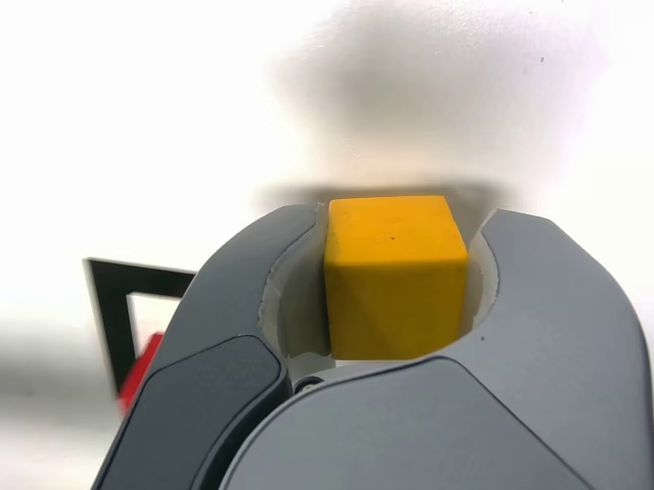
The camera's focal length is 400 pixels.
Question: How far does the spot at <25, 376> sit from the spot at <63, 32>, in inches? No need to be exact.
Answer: approx. 8 inches

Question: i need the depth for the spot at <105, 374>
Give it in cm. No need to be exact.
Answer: approx. 23 centimeters

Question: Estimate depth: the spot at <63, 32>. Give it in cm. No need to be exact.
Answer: approx. 13 centimeters

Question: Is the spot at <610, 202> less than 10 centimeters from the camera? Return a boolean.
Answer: false

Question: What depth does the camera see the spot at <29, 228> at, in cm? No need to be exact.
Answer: approx. 17 centimeters

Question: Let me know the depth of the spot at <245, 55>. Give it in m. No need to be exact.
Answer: approx. 0.14 meters

